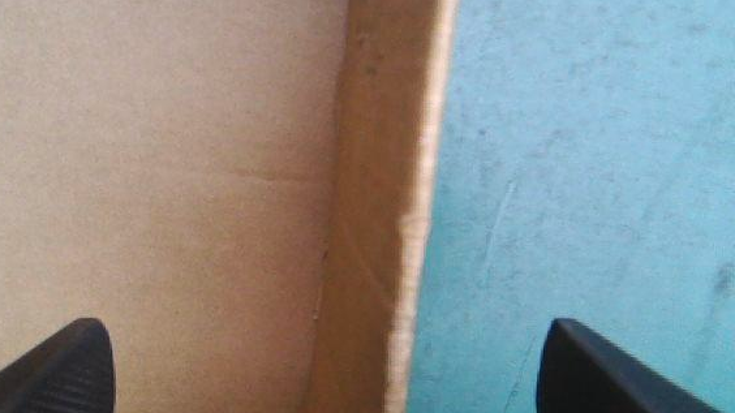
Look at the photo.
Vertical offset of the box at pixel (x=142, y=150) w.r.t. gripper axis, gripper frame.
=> Up: 0.018 meters.
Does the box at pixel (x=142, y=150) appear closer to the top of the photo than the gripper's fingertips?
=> Yes.
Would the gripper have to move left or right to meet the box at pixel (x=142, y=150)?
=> Left.
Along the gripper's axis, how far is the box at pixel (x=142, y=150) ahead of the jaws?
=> 0.081 meters.
